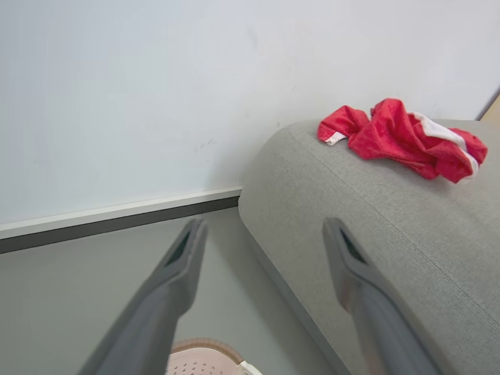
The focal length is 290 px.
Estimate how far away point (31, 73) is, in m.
0.383
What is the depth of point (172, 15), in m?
0.431
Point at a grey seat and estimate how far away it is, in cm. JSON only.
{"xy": [483, 245], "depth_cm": 36.1}
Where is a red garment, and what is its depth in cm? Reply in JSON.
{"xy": [401, 136], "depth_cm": 44.3}
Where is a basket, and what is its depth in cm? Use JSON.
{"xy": [209, 371], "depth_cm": 39.5}
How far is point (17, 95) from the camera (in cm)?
39.0
